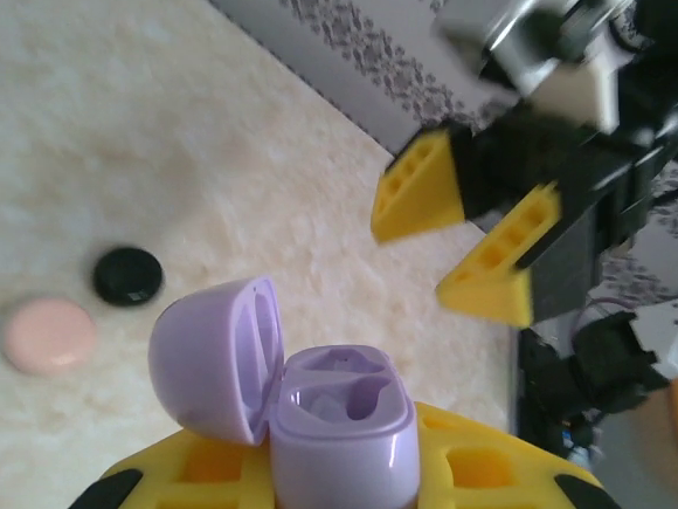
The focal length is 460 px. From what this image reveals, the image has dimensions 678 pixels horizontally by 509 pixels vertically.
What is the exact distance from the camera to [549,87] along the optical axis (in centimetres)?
20.8

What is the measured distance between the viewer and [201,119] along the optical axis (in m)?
0.494

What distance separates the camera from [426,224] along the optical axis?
0.257 m

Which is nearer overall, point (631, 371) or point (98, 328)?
point (98, 328)

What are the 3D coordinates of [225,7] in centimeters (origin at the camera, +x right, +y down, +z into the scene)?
(-17.4, -37.8, 70.2)

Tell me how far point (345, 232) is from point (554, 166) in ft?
1.098

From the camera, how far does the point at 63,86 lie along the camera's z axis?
413 mm

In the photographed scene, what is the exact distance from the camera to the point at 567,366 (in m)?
0.516

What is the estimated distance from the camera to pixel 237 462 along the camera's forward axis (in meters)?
0.069

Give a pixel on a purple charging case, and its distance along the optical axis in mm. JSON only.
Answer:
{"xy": [344, 439], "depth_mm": 53}

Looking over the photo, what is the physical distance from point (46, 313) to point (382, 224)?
215 millimetres

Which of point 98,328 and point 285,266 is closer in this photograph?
point 98,328

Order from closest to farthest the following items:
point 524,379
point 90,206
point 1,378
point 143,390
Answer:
point 1,378 < point 143,390 < point 90,206 < point 524,379

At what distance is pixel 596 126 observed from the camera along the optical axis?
198mm

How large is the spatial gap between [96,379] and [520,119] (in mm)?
295

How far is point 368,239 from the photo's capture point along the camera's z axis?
544mm

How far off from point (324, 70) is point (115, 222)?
0.463 meters

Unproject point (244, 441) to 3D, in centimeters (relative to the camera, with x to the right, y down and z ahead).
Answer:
(-1.3, 2.5, 6.2)
